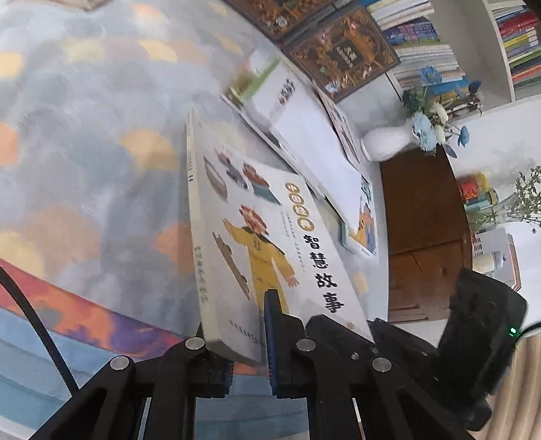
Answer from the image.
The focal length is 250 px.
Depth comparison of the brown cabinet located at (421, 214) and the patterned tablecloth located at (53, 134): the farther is the brown cabinet.
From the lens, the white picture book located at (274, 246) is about 19.0 cm away.
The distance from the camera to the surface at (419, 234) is 55.5 cm.
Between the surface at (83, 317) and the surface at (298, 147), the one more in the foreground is the surface at (83, 317).
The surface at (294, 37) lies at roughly 43.5 cm from the camera.
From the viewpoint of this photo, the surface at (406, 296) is 87.9 cm away.
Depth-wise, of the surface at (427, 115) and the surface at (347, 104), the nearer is the surface at (427, 115).
